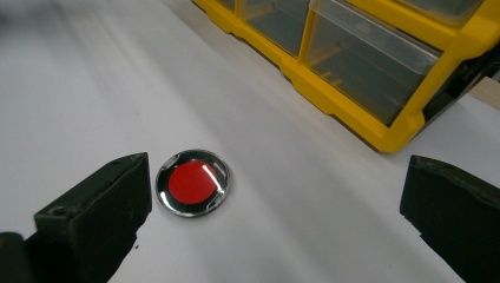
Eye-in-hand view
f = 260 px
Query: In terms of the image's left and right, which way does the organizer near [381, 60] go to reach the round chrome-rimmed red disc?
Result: Left.
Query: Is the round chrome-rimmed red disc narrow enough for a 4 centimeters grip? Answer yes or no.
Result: No.
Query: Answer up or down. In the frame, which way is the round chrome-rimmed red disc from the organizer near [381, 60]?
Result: Down.
